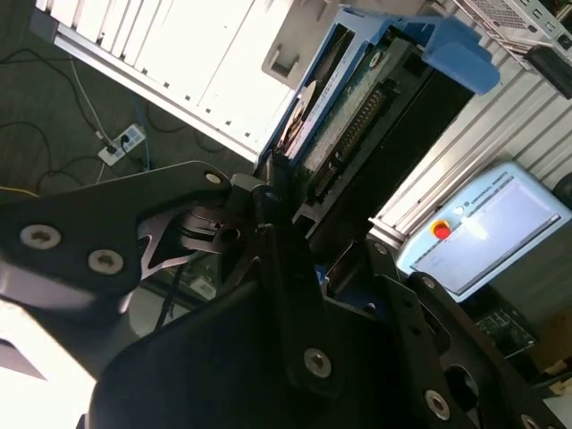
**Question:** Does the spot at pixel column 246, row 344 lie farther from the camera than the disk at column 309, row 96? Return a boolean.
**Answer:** False

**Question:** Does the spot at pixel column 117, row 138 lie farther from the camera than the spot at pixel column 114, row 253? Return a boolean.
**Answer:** True

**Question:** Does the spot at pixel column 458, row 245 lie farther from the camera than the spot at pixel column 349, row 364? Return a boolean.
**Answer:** True

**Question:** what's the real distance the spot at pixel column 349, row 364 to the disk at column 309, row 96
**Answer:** I get 0.147 m.

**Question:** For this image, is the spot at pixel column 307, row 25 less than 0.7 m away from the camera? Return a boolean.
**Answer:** True

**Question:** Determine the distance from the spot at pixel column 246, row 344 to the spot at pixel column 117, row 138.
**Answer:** I get 1.647 m.

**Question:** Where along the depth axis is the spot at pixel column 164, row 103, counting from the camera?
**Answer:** Looks like 0.614 m.

